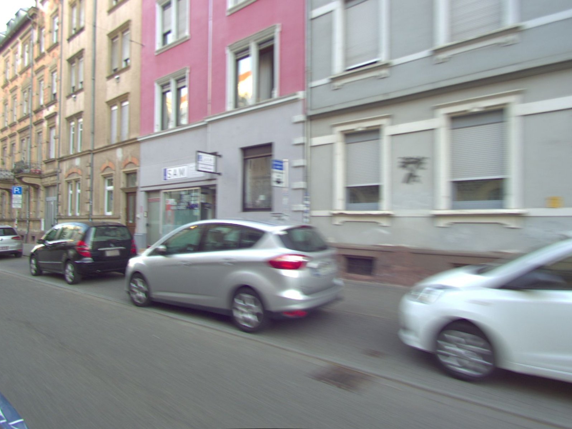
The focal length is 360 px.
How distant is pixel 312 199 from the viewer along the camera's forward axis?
10049 millimetres

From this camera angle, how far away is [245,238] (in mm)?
5252

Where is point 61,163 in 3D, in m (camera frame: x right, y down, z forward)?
(-13.28, -2.91, 20.51)

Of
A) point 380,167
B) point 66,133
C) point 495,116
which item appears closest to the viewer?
point 495,116

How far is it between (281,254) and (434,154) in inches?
200

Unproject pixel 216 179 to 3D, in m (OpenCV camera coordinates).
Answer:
(-2.43, -1.19, 12.40)

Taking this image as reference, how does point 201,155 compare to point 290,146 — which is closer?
point 290,146

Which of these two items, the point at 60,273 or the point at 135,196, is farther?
the point at 135,196

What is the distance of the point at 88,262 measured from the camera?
8.69 metres

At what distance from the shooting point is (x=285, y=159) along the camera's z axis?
33.7 feet

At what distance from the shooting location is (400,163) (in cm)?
856

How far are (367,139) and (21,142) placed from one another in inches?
1090

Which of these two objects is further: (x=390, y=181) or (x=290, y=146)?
(x=290, y=146)

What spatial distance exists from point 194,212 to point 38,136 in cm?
1608

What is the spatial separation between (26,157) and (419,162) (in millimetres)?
27794

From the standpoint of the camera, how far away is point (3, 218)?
28446mm

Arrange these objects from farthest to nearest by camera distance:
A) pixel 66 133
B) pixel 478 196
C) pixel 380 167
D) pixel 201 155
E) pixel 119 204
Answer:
1. pixel 66 133
2. pixel 119 204
3. pixel 201 155
4. pixel 380 167
5. pixel 478 196

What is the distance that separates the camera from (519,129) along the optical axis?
7.14 metres

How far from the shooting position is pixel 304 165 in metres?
10.1

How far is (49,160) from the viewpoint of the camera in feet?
71.8

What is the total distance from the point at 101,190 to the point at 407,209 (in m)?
15.4

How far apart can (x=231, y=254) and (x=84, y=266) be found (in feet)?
18.1

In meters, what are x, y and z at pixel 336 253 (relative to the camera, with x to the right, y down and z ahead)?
(0.78, 0.59, 5.56)
